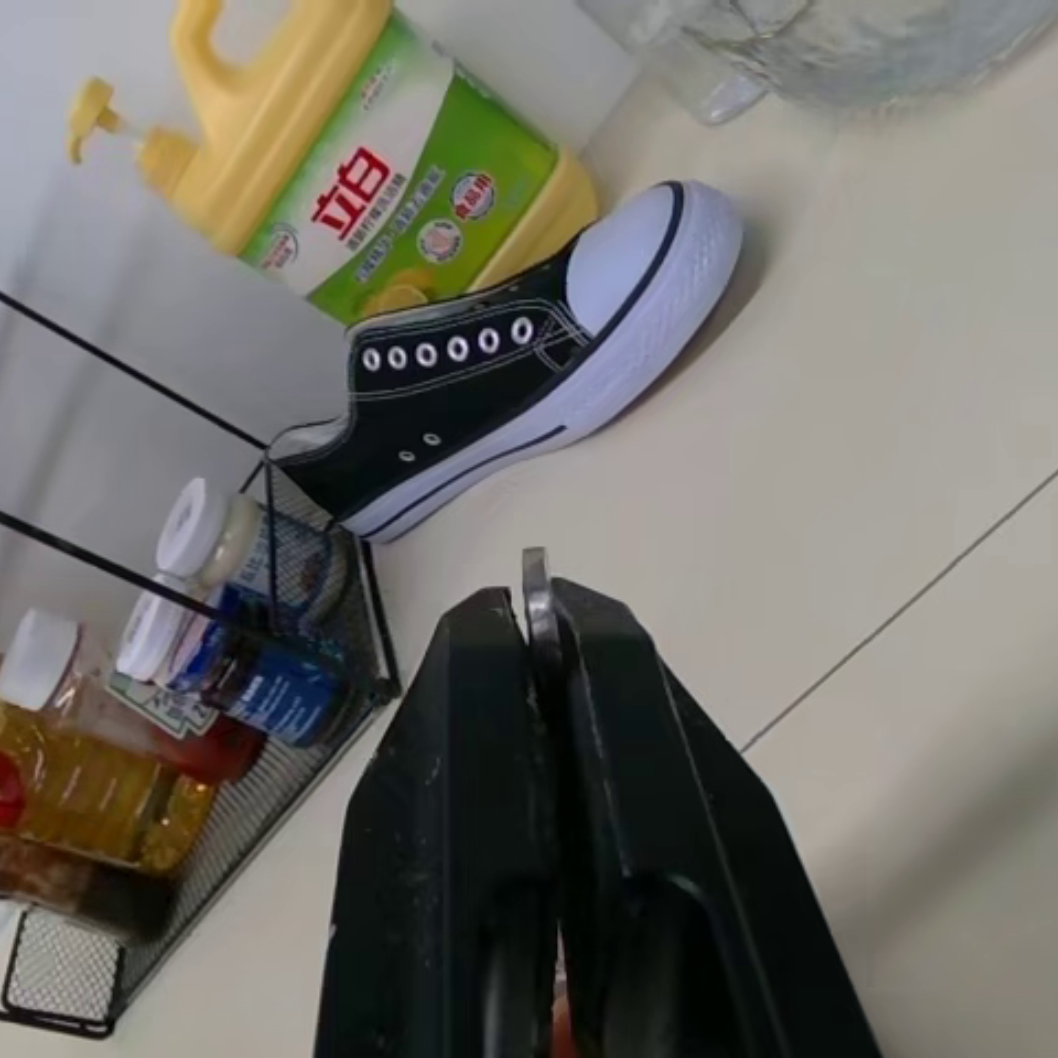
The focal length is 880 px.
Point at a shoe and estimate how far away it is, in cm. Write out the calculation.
Pixel: (474, 384)
Edges: (480, 291), (563, 447)
Size in pixels = √((563 - 480)² + (447 - 291)²) = 177 px
True size ≈ 7.7 cm
Distance from the camera = focal length × true size / size in pixels = 880 × 7.7 / 177 = 38.3 cm
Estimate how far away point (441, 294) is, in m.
0.462
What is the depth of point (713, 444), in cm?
31.4
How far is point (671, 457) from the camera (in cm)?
33.0
